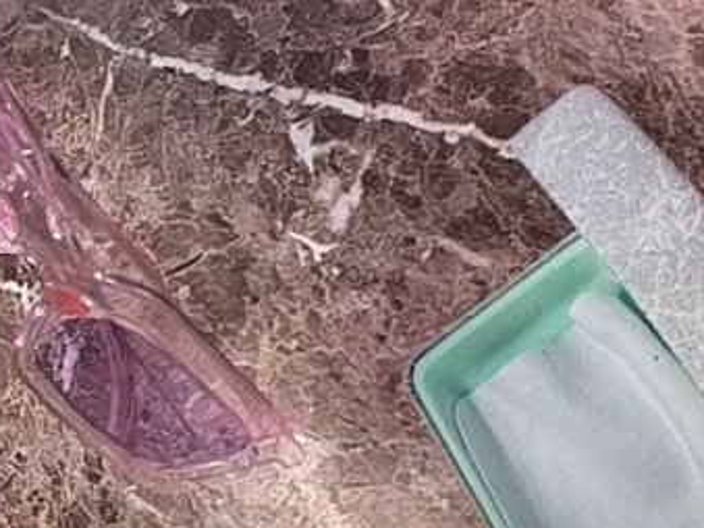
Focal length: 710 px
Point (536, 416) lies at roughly 166 millimeters from the camera.
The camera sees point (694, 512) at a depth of 143 millimeters.
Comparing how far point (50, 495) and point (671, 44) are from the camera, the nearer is point (671, 44).
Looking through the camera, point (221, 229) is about 236 millimeters away.
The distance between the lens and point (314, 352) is 209 millimeters.
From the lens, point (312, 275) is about 216 millimeters away.
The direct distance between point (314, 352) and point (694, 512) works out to 115 millimeters.
